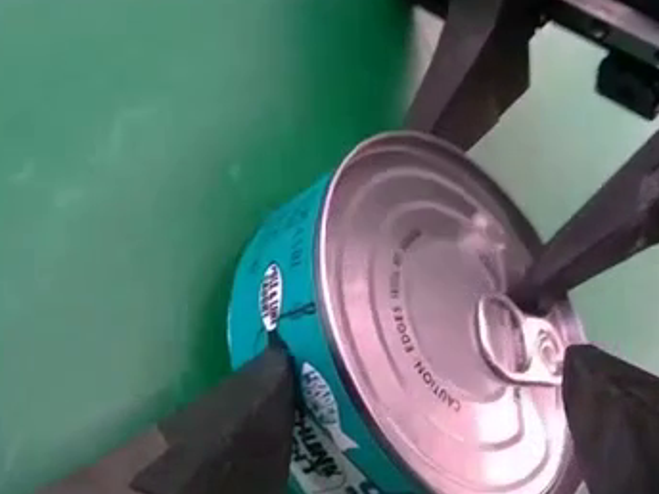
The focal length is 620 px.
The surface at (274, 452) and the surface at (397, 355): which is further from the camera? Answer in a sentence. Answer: It's the surface at (397, 355).
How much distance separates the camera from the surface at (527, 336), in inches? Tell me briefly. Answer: About 5.2 inches from the camera.
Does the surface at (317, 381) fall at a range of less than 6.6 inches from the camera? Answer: yes
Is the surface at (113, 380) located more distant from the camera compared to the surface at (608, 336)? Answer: no
